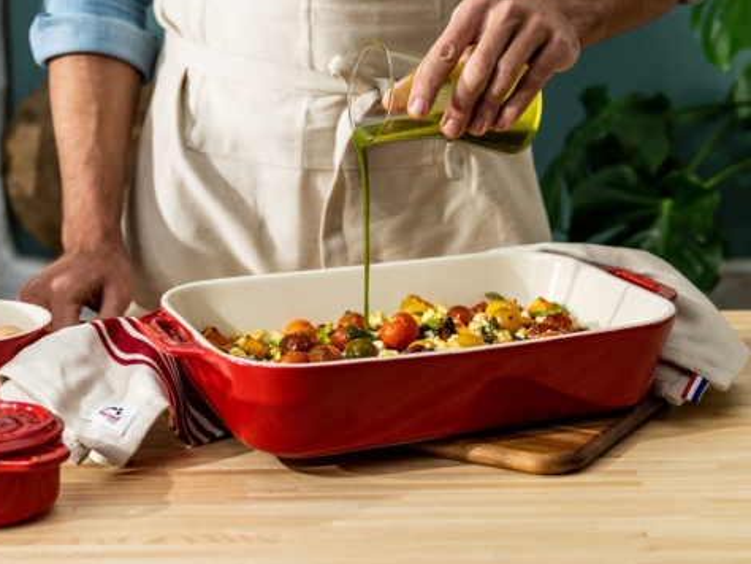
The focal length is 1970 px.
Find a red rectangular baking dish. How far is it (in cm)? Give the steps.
Pixel: (417, 379)
Opposite edges: (170, 355), (664, 341)
Size in the image = √((664 - 170)² + (355 - 341)²) = 494 px
Actual size ≈ 35.0 cm
Distance = focal length × actual size / size in the image = 1970 × 35.0 / 494 = 139.6 cm
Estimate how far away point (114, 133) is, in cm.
189.5
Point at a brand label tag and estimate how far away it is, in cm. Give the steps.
Pixel: (113, 417)
Opposite edges: (83, 419), (137, 414)
Size in the image = √((137 - 83)² + (419 - 414)²) = 54 px
Actual size ≈ 3.8 cm
Distance = focal length × actual size / size in the image = 1970 × 3.8 / 54 = 138.6 cm
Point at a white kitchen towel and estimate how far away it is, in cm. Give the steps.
Pixel: (691, 331)
Opposite edges: (555, 243), (729, 385)
Size in the image = √((729 - 555)² + (385 - 243)²) = 225 px
Actual size ≈ 17.0 cm
Distance = focal length × actual size / size in the image = 1970 × 17.0 / 225 = 148.8 cm
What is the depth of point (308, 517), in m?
1.28
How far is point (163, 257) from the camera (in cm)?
189.7
